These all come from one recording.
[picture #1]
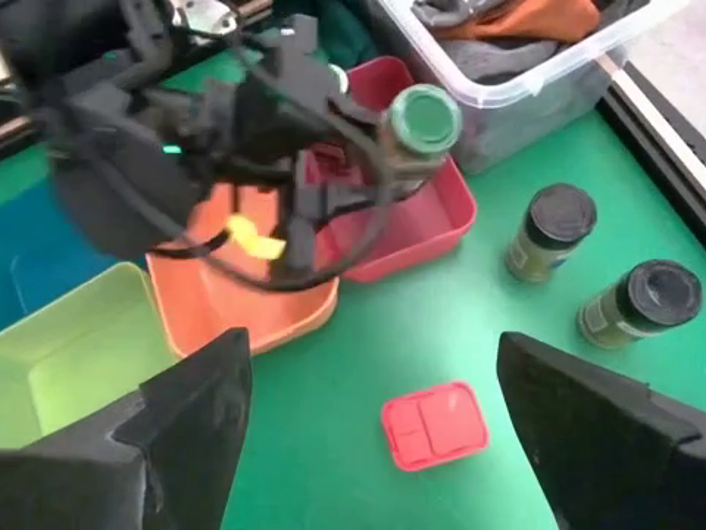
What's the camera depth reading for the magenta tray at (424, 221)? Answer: 45.9 cm.
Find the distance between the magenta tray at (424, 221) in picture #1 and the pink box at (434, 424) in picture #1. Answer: 20.1 cm.
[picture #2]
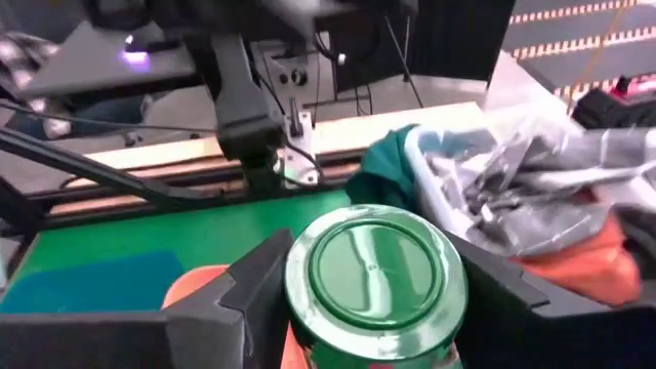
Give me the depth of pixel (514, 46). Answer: 293.0 cm.
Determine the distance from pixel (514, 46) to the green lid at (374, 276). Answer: 351.1 cm.
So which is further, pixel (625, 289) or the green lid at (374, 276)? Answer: Pixel (625, 289).
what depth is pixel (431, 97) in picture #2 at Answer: 235.4 cm.
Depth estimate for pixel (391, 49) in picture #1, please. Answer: 45.0 cm.
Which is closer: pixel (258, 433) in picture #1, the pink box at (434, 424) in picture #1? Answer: The pink box at (434, 424) in picture #1.
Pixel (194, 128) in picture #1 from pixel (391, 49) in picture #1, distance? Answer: 25.2 cm.
